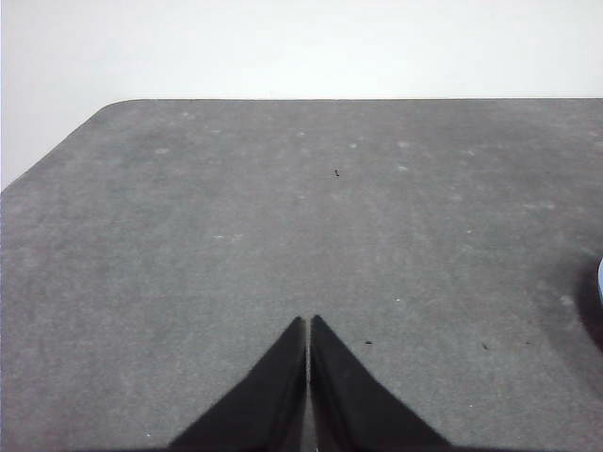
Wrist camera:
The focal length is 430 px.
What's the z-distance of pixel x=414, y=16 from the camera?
about 65.5 cm
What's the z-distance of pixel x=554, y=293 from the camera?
about 31.5 cm
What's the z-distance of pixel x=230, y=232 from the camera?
about 38.0 cm
